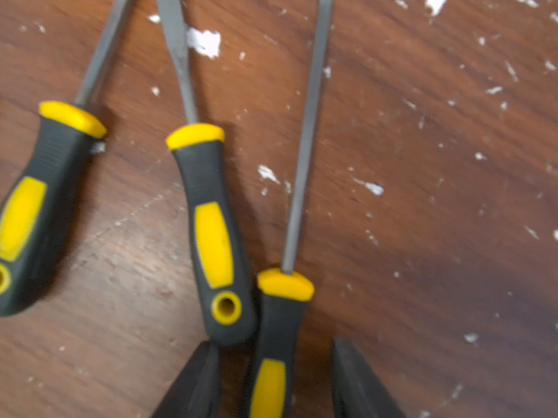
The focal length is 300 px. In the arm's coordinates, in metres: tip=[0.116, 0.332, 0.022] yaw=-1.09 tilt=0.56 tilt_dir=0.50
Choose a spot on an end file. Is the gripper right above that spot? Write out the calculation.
End file: pixel (282, 317)
Going straight down, the gripper lands at: (264, 358)
Error right in the picture ≈ 0.006 m
Error up in the picture ≈ 0.013 m
Picture right, in the arm's axes = (cos(yaw), sin(yaw)) = (cos(-1.09), sin(-1.09)) = (0.462, -0.887)
Picture up, in the arm's axes = (-sin(yaw), cos(yaw)) = (0.887, 0.462)
Move = error right × picture right + error up × picture up = 0.006 × (0.462, -0.887) + 0.013 × (0.887, 0.462) = (0.014, 0.001) m
Goal = tip + move = (0.116, 0.332) + (0.014, 0.001) = (0.130, 0.333) m
Distance to move = √(0.014² + 0.001²) = 0.014 m
Lined up (within 0.02 m)? 0.014 < 0.02, so yes
